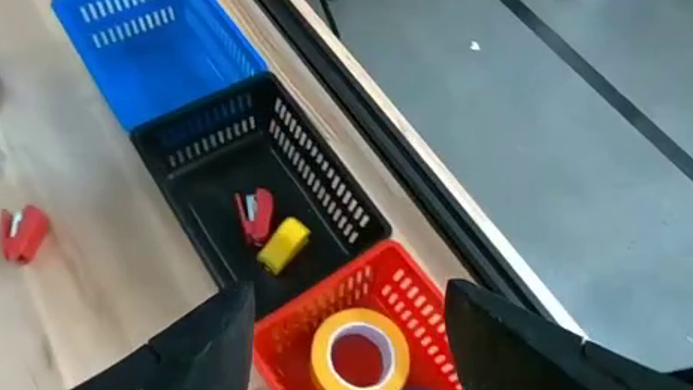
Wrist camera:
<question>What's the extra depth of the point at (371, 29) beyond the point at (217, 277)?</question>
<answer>around 1.44 m</answer>
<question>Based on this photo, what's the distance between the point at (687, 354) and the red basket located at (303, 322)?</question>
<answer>around 1.37 m</answer>
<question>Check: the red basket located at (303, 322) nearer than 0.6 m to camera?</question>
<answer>yes</answer>
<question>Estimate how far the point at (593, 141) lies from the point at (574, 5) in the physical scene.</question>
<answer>around 0.67 m</answer>
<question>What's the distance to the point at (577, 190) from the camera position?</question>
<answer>around 1.49 m</answer>
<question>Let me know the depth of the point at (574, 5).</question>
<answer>around 1.95 m</answer>
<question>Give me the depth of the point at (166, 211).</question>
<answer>around 0.36 m</answer>
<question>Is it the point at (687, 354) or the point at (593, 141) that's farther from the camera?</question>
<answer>the point at (593, 141)</answer>
